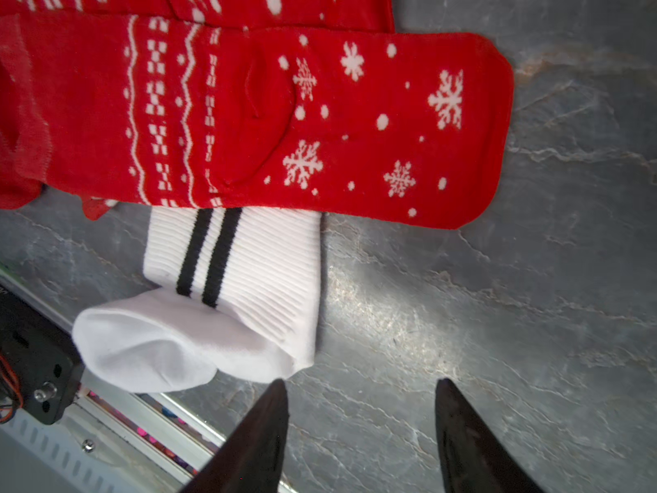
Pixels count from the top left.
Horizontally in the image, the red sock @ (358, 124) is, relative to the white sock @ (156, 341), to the right.
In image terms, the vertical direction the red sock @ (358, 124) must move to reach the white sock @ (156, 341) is down.
